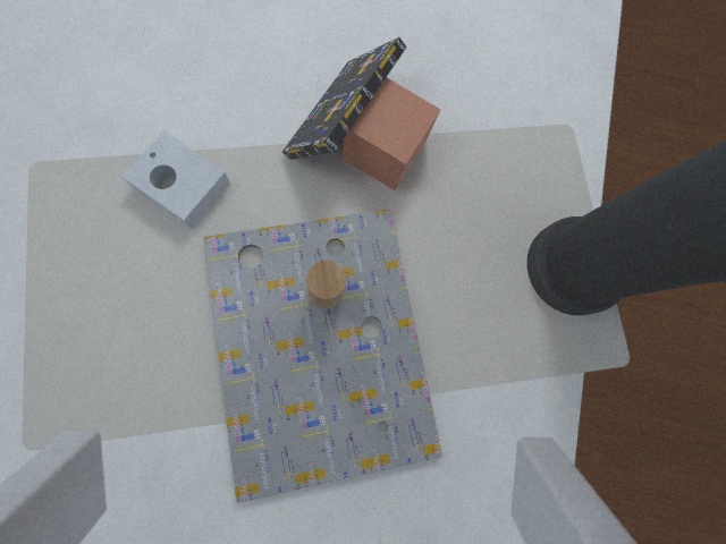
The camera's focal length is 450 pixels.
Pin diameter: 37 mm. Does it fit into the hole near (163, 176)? No
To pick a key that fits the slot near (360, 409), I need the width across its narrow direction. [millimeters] 9
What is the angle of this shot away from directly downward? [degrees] 14
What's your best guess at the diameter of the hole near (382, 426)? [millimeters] 9
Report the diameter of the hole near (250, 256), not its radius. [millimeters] 21
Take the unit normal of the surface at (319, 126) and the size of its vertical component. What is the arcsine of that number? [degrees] 35
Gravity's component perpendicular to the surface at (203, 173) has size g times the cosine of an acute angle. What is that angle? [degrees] 0
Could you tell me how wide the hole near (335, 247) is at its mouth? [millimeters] 17
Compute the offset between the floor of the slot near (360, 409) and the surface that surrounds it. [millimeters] 3
